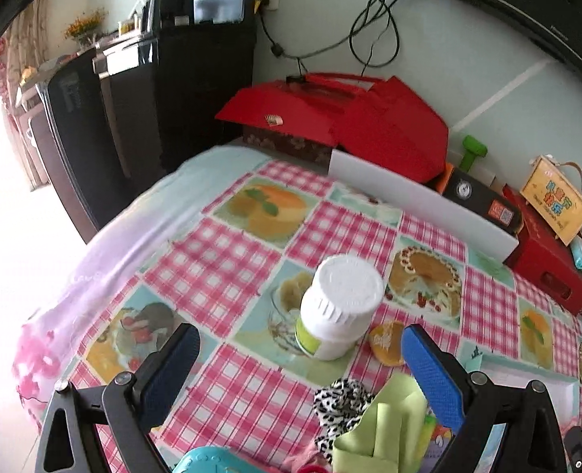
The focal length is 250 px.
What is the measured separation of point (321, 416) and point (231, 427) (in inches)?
3.15

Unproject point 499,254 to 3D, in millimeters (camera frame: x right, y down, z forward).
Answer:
(399, 26, 349)

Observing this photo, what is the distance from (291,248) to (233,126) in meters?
0.49

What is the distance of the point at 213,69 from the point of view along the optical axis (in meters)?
0.49

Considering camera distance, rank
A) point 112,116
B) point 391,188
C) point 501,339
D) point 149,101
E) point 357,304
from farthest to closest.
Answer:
point 112,116
point 149,101
point 391,188
point 501,339
point 357,304

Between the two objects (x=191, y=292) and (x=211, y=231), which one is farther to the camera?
(x=211, y=231)

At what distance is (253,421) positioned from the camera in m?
0.17

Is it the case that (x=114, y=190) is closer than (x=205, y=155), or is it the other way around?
(x=205, y=155)

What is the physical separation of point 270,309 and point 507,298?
362 mm

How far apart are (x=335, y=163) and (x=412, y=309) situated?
297 millimetres

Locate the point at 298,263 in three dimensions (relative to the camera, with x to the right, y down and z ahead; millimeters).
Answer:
(9, 32, 290)

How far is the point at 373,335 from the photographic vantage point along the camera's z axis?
0.22 meters

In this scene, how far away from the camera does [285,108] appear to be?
0.51m

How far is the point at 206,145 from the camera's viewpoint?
62.2 cm

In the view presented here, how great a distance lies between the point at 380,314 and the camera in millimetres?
253

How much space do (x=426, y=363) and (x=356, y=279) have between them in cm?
8.9

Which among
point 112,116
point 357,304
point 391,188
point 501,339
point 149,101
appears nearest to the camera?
point 357,304

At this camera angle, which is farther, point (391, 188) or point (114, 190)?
point (114, 190)

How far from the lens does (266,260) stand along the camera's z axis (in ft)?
0.95

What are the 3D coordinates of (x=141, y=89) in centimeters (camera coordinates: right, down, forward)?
(-38.8, -39.1, 47.3)

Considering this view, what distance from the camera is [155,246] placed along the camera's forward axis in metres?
0.28

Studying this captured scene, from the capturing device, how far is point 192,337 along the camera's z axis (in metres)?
0.10

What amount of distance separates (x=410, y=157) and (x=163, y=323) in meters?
0.43
